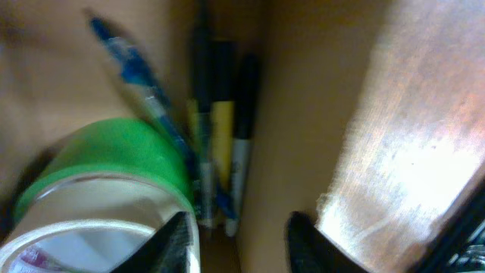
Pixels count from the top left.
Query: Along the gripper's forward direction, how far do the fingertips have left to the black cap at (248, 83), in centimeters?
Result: 7.7
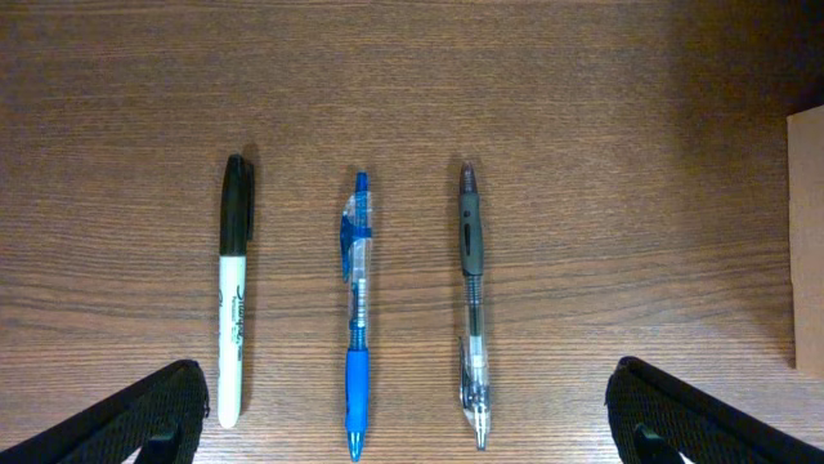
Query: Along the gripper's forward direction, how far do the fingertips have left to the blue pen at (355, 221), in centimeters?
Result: 11.9
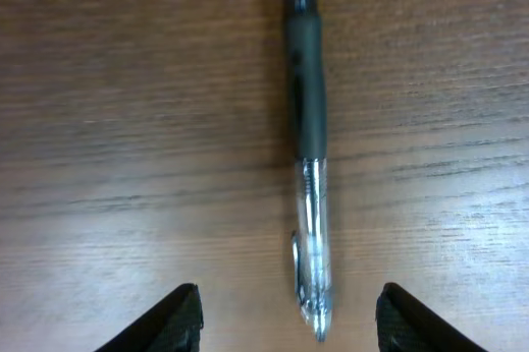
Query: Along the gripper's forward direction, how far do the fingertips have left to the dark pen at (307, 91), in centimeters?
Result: 2.4
